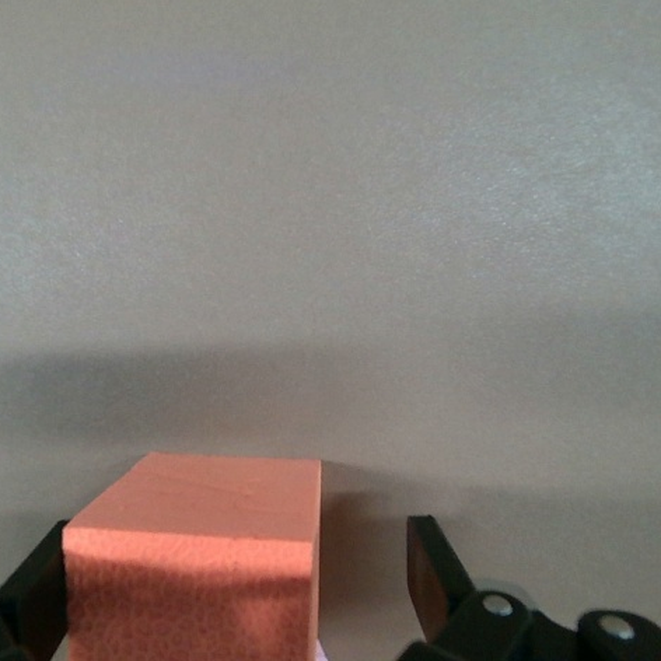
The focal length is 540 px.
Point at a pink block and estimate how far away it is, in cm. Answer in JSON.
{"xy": [192, 556], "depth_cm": 12.2}
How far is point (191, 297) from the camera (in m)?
0.182
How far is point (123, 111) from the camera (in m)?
0.181
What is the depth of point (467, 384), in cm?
17.5
